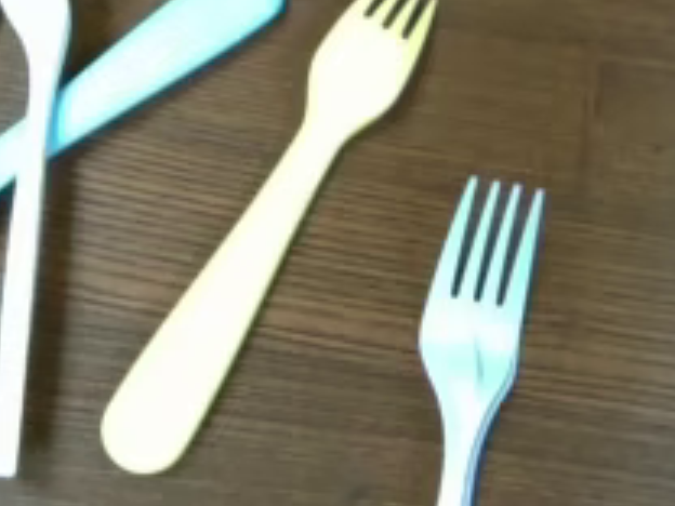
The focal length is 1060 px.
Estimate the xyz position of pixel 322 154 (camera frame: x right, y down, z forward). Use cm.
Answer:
(-0.4, -2.8, 29.1)

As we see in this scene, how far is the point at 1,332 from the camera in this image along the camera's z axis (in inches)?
10.50

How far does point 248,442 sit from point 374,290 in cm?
5.2

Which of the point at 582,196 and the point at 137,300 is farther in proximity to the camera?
the point at 582,196

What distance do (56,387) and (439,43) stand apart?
0.144 m

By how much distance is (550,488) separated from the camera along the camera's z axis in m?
0.280

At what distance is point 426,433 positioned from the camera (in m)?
0.279

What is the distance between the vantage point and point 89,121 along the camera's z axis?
280 millimetres

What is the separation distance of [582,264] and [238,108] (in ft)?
0.344

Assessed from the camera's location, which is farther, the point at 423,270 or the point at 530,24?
the point at 530,24

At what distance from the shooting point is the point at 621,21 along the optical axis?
1.038 feet

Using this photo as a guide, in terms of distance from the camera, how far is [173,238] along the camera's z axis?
0.283 metres

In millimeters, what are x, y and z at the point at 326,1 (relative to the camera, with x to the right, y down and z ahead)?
(-4, -74, 306)

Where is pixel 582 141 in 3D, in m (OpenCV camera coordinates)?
(0.070, -0.033, 0.305)

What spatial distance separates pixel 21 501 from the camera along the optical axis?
0.262 m

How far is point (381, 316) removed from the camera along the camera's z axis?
11.22 inches

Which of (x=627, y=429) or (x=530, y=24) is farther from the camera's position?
(x=530, y=24)

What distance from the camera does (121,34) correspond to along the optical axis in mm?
295

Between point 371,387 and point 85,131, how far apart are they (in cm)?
10.2

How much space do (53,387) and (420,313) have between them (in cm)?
9.8

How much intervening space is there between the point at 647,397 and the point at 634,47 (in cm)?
10.3
